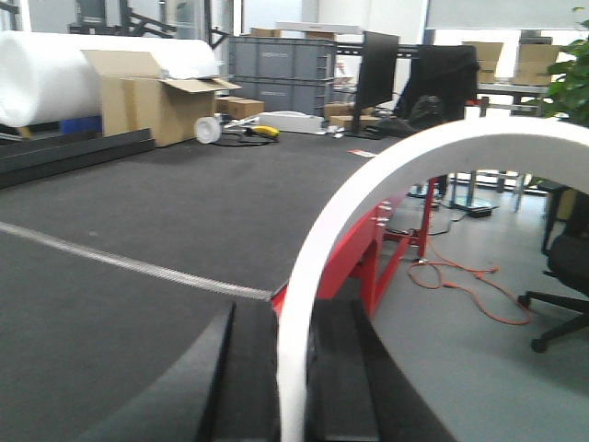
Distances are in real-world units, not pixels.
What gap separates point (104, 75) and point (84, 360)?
1.491m

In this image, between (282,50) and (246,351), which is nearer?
(246,351)

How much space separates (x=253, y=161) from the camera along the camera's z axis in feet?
5.550

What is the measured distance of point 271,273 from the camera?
2.694 feet

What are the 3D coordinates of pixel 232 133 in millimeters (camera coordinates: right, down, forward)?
(-258, -339, 2272)

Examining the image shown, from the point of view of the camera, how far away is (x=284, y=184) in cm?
137.7

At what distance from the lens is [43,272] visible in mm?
823

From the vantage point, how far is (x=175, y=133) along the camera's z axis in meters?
1.953

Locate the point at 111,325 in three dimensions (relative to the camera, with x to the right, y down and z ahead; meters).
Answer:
(-0.252, 0.183, 0.670)

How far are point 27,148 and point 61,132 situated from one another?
0.657ft

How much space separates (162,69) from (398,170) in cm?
165.5

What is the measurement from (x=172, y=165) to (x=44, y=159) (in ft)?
1.305

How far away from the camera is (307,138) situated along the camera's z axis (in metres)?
2.187

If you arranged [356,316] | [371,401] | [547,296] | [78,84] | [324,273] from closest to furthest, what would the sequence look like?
1. [371,401]
2. [356,316]
3. [324,273]
4. [78,84]
5. [547,296]

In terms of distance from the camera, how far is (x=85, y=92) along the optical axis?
185.6cm

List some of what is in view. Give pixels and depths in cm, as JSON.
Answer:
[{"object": "white roll", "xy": [55, 69], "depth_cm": 176.0}, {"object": "box", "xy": [152, 105], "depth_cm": 183.4}]

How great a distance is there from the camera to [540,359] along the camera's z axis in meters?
2.079

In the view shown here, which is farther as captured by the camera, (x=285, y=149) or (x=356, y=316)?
(x=285, y=149)
